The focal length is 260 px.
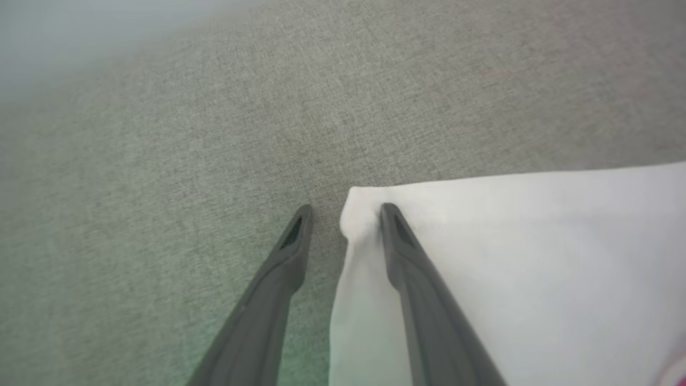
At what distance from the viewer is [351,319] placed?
0.325ft

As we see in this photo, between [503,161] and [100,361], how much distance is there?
17.4 centimetres

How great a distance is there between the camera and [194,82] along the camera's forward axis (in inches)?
4.76

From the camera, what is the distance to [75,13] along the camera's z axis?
19.4cm

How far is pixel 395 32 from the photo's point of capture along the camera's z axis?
0.122m

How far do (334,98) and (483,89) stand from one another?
0.212 ft

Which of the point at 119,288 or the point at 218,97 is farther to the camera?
the point at 218,97

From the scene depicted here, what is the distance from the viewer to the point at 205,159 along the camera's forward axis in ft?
0.357

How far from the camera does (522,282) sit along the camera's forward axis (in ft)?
0.357

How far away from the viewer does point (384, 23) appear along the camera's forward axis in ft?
0.407

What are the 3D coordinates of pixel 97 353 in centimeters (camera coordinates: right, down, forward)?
(-9.2, 5.6, 9.3)

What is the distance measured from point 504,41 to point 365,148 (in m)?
0.086

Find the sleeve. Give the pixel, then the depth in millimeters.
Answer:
(536,240), 112 millimeters

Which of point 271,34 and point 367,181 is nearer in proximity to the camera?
point 367,181

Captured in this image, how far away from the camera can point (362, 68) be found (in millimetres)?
117

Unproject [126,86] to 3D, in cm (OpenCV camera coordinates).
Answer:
(-10.6, -5.8, 12.3)

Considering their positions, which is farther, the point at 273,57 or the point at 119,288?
the point at 273,57

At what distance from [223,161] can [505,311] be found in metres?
0.134
